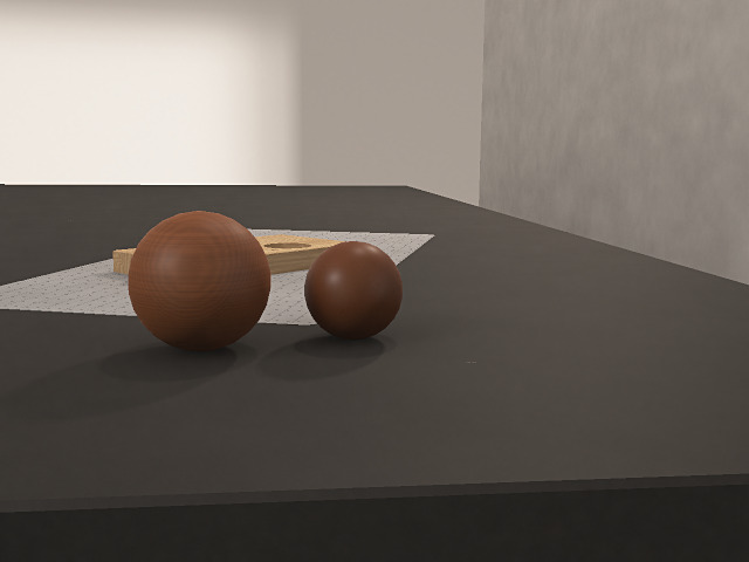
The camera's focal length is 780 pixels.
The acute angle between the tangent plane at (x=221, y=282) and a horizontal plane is 82°.
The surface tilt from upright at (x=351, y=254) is 56°.
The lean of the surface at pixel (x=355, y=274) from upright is 28°.
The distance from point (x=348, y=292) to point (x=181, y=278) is 3 inches.
